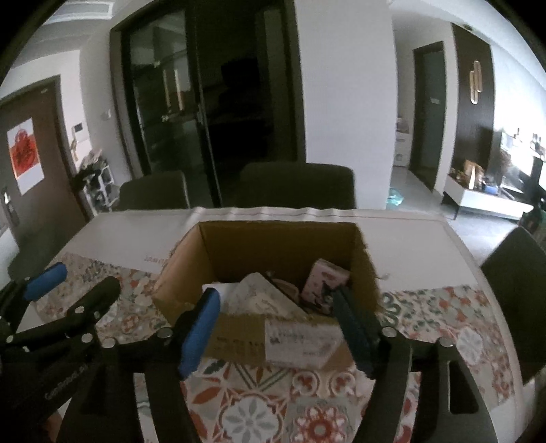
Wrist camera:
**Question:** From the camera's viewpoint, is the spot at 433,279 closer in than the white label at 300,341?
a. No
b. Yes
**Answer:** a

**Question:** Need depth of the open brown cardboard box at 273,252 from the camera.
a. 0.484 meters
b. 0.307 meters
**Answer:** b

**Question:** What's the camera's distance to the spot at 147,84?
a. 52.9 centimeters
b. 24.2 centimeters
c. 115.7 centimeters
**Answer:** c

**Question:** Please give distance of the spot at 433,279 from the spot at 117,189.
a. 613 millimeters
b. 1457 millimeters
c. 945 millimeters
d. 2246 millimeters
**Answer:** d

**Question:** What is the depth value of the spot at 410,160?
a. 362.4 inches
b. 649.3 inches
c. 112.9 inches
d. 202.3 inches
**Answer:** c

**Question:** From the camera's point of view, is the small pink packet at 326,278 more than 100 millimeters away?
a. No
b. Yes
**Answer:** b

